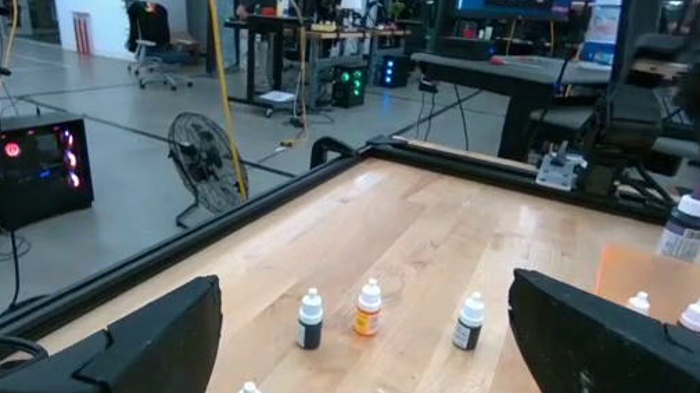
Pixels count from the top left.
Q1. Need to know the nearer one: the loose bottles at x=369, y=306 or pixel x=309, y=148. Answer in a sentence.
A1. In the comparison between the loose bottles at x=369, y=306 and pixel x=309, y=148, the closer to the camera is the loose bottles at x=369, y=306.

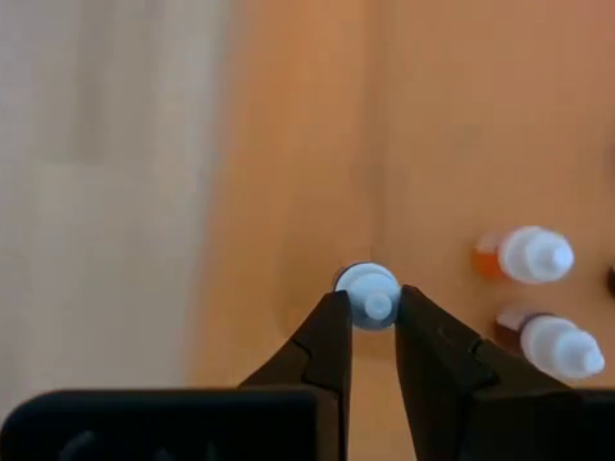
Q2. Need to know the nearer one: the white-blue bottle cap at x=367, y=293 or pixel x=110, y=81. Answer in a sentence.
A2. In the comparison between the white-blue bottle cap at x=367, y=293 and pixel x=110, y=81, the closer to the camera is the white-blue bottle cap at x=367, y=293.

